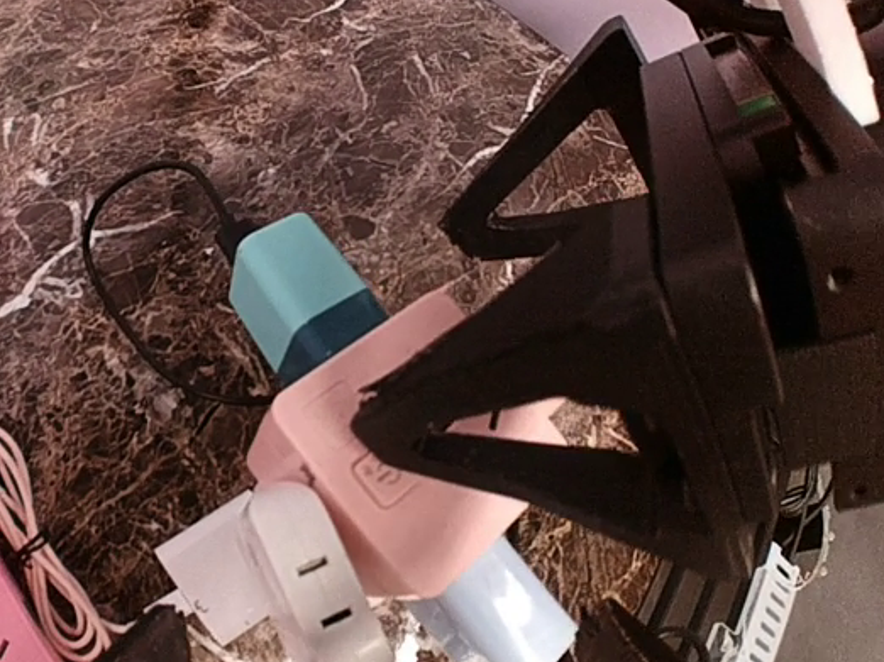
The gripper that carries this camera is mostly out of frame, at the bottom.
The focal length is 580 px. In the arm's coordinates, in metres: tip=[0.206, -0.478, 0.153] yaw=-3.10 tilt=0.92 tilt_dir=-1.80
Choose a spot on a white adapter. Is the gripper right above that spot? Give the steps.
White adapter: at (266, 556)
Going straight down, the gripper lands at: (354, 631)
Offset right in the picture ≈ -0.019 m
Offset up in the picture ≈ 0.016 m
Picture right, in the arm's axes = (cos(yaw), sin(yaw)) = (cos(-3.10), sin(-3.10)) = (-0.999, -0.042)
Picture up, in the arm's axes = (-sin(yaw), cos(yaw)) = (0.042, -0.999)
Move = offset right × picture right + offset up × picture up = -0.019 × (-0.999, -0.042) + 0.016 × (0.042, -0.999) = (0.020, -0.015) m
Target = tip + move = (0.206, -0.478) + (0.020, -0.015) = (0.226, -0.493) m
Distance to move = √(0.020² + (-0.015)²) = 0.025 m
Lined up (within 0.02 m)? 0.025 ≥ 0.02, so no
